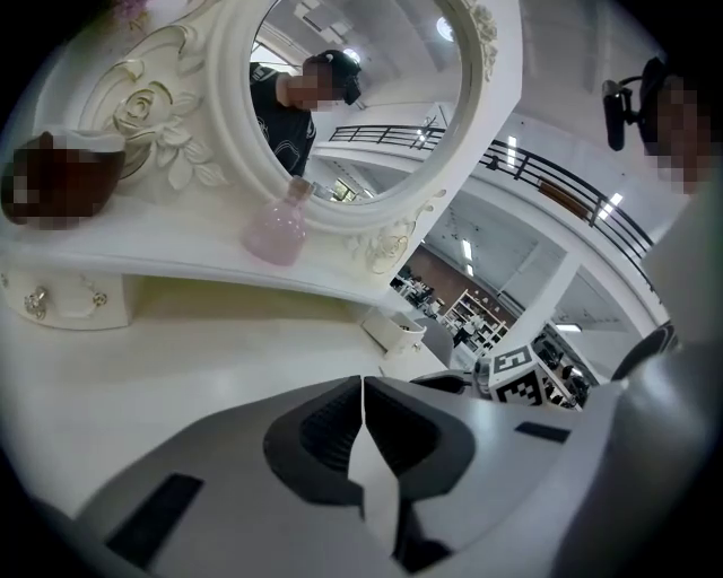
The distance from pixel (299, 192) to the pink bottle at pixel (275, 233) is 58 mm.
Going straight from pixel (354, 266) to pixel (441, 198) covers 315 mm.
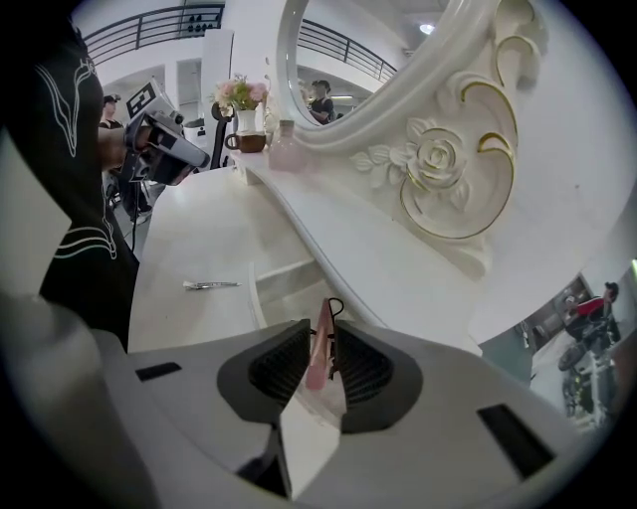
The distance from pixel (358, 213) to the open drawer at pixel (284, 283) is 141 mm.
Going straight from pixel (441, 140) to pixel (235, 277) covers 313 mm.
